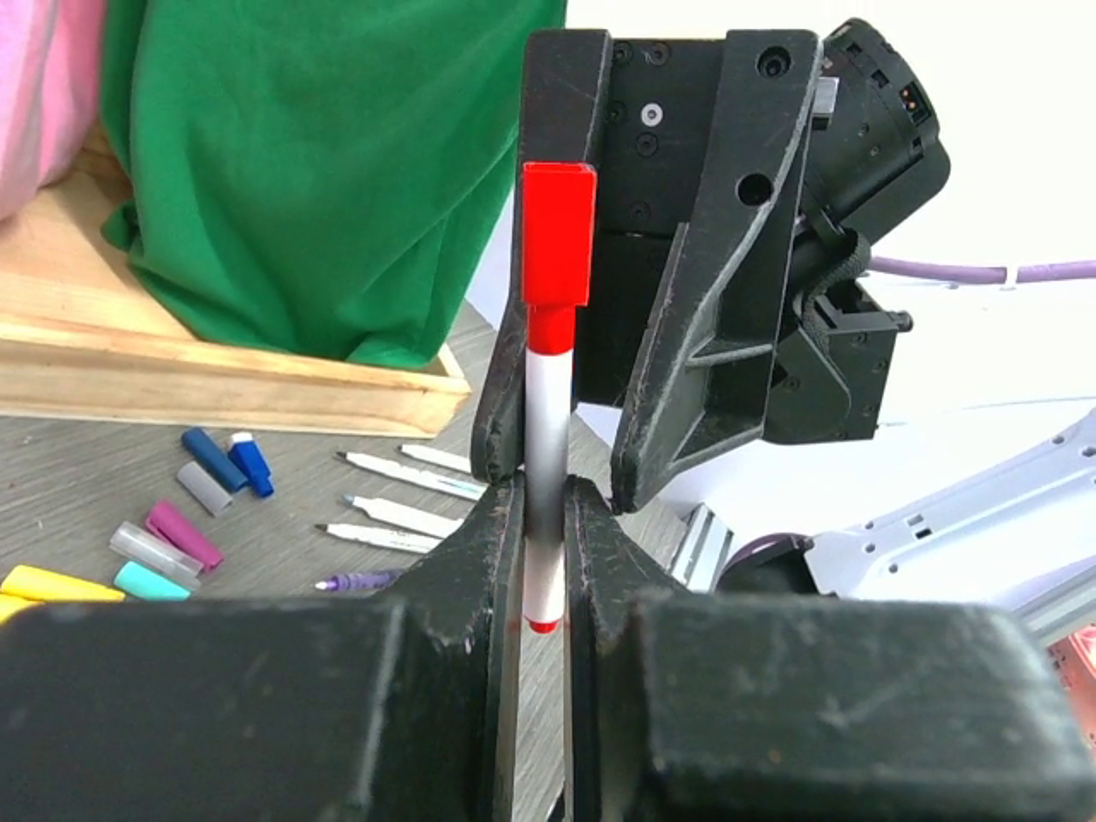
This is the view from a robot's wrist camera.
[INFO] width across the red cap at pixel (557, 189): 1.2 cm.
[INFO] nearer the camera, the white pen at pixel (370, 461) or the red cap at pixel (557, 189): The red cap.
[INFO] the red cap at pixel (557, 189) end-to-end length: 3.3 cm.
